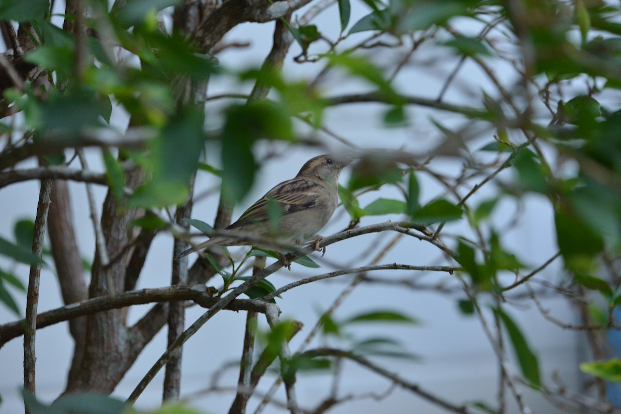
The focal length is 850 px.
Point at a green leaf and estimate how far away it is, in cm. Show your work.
Location: (243, 142)
Edges: (223, 195), (268, 102)
Size in pixels = sqrt((268 - 223)^2 + (195 - 102)^2) = 103 px
Real size ≈ 6.6 cm
Depth = focal length * real size / size in pixels = 850 * 6.6 / 103 = 54.5 cm
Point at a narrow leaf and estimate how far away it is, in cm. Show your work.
Location: (521, 350)
Edges: (498, 308), (539, 386)
Size in pixels = sqrt((539 - 498)^2 + (386 - 308)^2) = 88 px
Real size ≈ 5.9 cm
Depth = focal length * real size / size in pixels = 850 * 5.9 / 88 = 57.0 cm
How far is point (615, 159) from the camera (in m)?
0.565
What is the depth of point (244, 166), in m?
0.542
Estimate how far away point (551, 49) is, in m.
0.579
